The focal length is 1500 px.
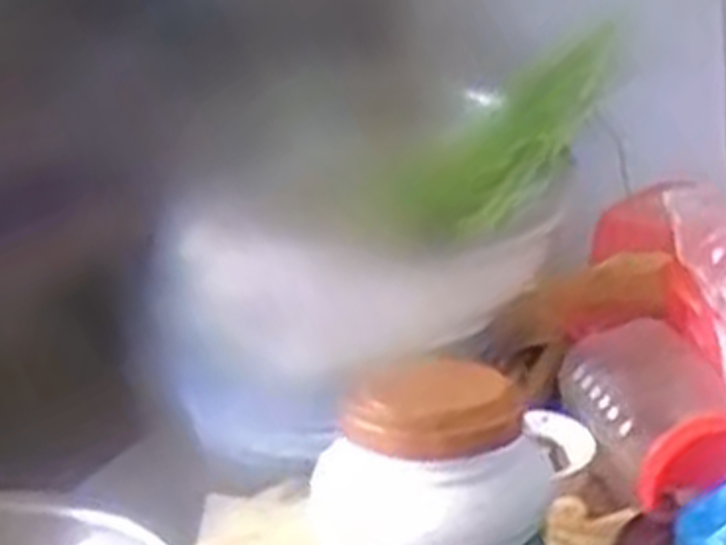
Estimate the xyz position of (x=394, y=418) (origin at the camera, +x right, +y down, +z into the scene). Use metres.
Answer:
(0.018, 0.082, 0.840)

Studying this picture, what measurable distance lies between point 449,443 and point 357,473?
5.8 centimetres

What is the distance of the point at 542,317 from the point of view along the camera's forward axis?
1.19m

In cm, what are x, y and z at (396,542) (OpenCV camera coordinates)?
(1.9, 14.8, 81.8)

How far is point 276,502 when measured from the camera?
107.0cm

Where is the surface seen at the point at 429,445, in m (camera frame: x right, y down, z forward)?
(0.038, 0.097, 0.833)

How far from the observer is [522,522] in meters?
0.83

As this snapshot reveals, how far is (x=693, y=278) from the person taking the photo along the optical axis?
1.04m

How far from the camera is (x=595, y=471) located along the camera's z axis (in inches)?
40.31

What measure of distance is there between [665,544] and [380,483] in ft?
0.60

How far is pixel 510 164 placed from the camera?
1.17 meters

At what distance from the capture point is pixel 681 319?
3.554 feet

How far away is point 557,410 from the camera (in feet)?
3.56

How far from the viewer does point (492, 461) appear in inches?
32.73
